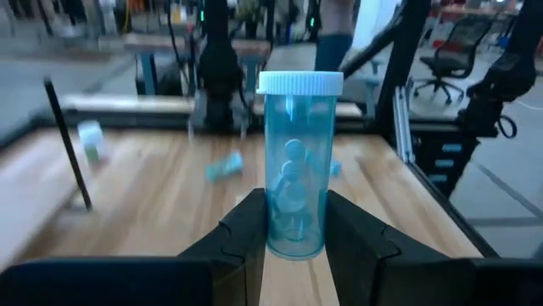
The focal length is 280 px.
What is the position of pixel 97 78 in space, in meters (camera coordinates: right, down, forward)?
(-2.035, -0.883, 3.146)

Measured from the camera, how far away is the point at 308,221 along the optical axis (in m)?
0.091

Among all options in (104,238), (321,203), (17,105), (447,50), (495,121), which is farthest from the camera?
(447,50)

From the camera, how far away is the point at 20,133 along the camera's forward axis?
1.685ft

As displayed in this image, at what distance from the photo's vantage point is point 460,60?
10.804ft

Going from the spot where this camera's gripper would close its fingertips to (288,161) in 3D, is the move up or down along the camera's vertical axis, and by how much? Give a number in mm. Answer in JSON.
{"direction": "up", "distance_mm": 17}

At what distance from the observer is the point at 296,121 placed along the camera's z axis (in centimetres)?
8.3

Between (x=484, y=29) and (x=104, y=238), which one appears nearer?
(x=104, y=238)

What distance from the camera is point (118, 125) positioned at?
57.0 cm

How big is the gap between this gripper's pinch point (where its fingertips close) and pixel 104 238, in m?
0.321

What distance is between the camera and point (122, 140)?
536mm

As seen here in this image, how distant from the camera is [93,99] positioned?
0.682m

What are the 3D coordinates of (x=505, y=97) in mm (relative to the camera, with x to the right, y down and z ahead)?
(492, -122, 576)

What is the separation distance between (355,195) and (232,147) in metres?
0.247

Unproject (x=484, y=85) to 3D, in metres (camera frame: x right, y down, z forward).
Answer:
(0.458, -0.151, 0.591)

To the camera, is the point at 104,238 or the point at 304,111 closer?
the point at 304,111

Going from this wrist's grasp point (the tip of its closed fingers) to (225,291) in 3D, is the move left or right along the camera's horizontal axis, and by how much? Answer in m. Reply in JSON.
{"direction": "left", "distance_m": 0.017}

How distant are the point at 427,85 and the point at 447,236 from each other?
12.732 ft

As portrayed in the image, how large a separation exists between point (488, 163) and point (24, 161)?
277.3 centimetres

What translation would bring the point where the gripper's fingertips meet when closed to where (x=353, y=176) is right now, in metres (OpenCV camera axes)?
(0.129, 0.018, 0.369)

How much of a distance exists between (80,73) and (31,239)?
3793mm

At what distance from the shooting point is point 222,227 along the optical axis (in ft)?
0.238

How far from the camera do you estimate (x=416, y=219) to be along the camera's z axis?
1.292ft

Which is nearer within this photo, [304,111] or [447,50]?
[304,111]

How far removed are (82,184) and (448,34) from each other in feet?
14.279

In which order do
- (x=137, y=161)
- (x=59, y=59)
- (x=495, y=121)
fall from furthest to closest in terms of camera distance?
1. (x=59, y=59)
2. (x=495, y=121)
3. (x=137, y=161)

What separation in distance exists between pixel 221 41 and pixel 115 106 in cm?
31.9
